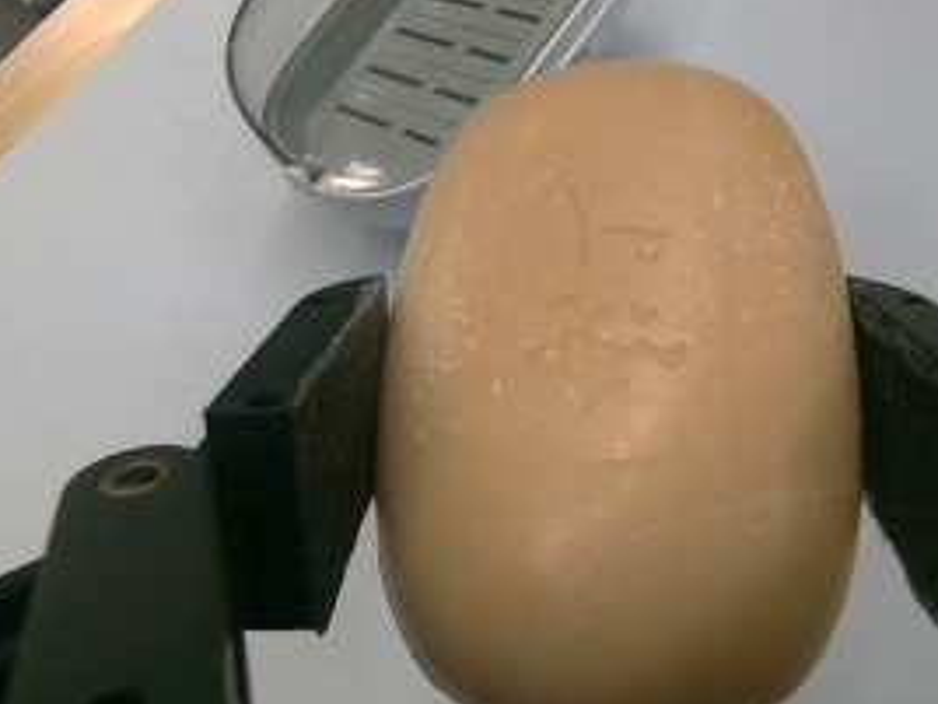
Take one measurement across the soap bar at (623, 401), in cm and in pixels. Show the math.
True size ≈ 5.7 cm
Endpoints: (383, 401), (855, 401)
Apparent size = 855 - 383 = 472 px
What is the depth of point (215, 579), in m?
0.060
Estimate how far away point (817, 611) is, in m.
0.084
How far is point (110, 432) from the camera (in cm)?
24.4
